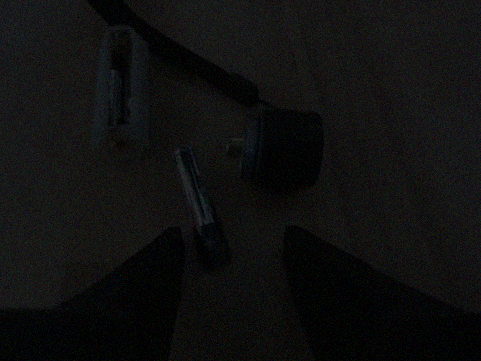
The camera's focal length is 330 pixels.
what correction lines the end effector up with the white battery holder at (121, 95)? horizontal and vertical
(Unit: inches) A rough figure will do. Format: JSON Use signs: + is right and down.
{"right_in": -2, "down_in": -2}
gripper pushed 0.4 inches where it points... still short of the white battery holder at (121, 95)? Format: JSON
{"estimate": true}
